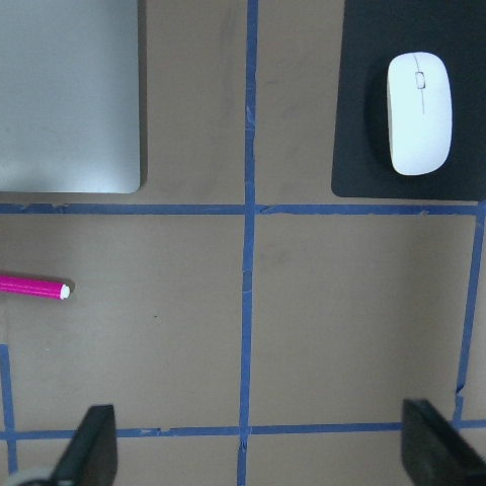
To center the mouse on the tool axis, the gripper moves 17.0 cm to the right and 15.2 cm up.
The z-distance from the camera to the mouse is 43.2 cm.
